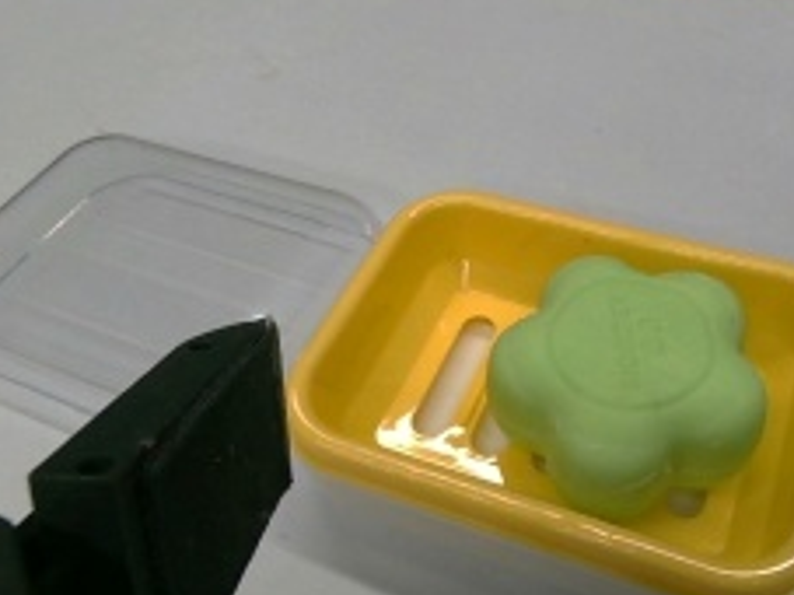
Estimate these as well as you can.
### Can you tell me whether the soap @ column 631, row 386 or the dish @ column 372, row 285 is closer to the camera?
soap

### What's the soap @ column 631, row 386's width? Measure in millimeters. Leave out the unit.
61

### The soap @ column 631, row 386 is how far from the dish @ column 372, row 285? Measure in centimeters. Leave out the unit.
7.9

